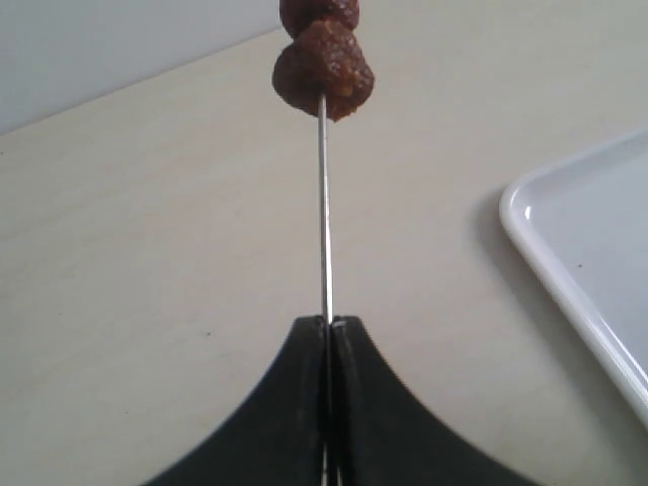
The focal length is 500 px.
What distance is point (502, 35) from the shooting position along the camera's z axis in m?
0.383

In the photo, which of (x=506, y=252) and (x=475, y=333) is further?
(x=506, y=252)

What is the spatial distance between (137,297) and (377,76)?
0.756ft

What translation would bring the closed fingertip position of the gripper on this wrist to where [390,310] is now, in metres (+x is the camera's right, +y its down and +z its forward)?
(0.037, 0.019, 0.160)

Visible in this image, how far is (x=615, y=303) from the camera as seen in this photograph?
265mm

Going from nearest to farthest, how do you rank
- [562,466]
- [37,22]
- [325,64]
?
[325,64] → [562,466] → [37,22]

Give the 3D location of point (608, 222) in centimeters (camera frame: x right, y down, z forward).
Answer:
(16.4, 0.1, 28.9)

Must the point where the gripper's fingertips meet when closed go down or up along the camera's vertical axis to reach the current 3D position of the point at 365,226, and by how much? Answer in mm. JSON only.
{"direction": "up", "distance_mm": 28}

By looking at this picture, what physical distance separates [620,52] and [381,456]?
389mm

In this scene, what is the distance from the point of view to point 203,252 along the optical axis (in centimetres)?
31.5

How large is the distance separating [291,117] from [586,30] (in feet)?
0.752

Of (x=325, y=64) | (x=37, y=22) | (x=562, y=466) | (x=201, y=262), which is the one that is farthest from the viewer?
(x=37, y=22)

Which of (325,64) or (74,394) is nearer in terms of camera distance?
(325,64)

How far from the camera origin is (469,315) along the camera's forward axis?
0.272m

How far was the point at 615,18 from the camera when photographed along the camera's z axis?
377 mm

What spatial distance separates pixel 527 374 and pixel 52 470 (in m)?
0.248

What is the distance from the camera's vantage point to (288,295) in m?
0.292

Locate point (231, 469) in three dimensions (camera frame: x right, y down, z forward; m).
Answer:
(-0.011, 0.030, 0.061)

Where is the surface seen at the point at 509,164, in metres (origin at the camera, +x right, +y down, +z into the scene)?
(0.120, -0.036, 0.321)

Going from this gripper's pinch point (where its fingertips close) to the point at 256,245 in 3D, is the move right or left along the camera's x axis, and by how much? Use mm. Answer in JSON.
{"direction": "left", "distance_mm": 43}

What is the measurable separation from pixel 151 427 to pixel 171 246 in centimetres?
10.8

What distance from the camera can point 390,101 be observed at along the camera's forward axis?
1.187 ft

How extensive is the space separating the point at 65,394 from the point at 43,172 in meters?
0.170

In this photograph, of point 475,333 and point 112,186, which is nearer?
point 475,333

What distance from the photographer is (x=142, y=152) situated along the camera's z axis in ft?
1.200

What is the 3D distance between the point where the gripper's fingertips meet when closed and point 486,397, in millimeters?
163

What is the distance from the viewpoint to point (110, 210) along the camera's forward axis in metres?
0.342
